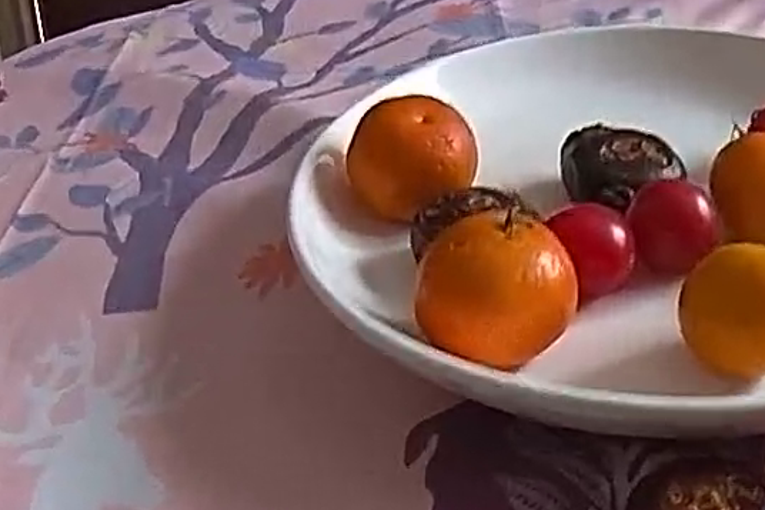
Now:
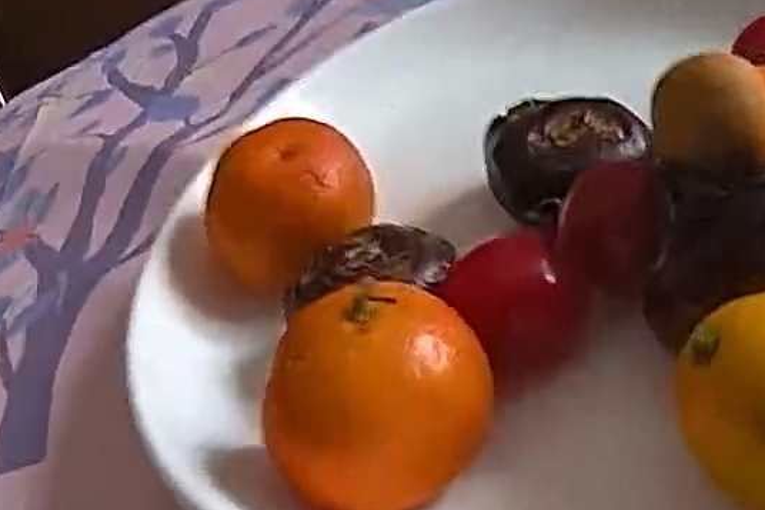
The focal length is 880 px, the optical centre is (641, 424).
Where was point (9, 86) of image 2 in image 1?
[56, 17]
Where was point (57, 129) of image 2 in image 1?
[145, 62]
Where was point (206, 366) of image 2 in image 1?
[344, 258]
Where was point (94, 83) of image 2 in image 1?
[180, 31]
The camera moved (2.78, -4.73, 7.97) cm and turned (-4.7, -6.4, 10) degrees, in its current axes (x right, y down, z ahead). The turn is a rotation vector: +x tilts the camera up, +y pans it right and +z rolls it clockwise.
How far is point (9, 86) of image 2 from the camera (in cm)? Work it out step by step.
Match in image 1: (56, 17)
Lens distortion: too large to triangulate
Depth ≈ 86.4 cm
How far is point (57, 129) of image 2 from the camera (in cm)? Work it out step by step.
Match in image 1: (145, 62)
Lens distortion: too large to triangulate
Depth ≈ 39.6 cm
